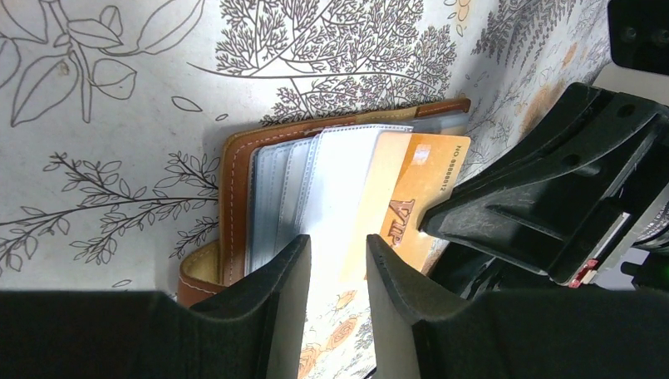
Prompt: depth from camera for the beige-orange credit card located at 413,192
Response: 181 mm

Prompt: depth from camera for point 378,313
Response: 107 mm

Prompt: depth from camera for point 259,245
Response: 132 mm

